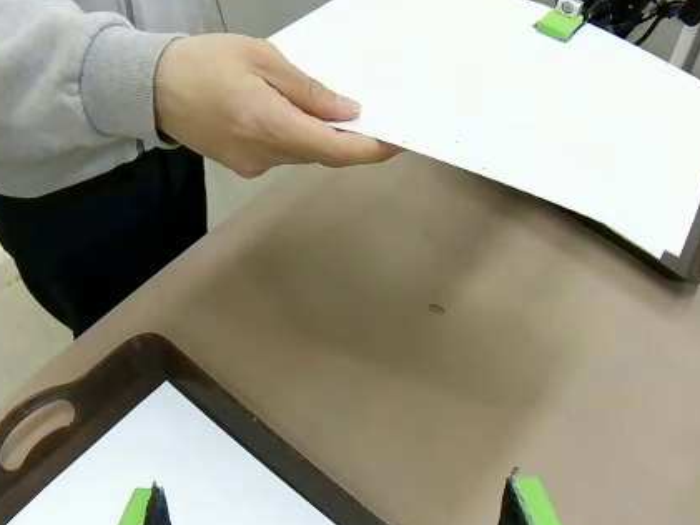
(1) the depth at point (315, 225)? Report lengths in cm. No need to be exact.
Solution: The depth is 65 centimeters.
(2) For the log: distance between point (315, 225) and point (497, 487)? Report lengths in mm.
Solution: Estimated: 333 millimeters.
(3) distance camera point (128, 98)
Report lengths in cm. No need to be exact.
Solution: Roughly 35 centimeters.
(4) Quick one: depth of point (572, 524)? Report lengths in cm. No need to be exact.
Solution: Approximately 46 centimeters.
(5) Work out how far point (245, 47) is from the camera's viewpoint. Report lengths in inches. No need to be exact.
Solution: About 13 inches from the camera.
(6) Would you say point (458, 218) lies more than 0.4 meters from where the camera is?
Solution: Yes.
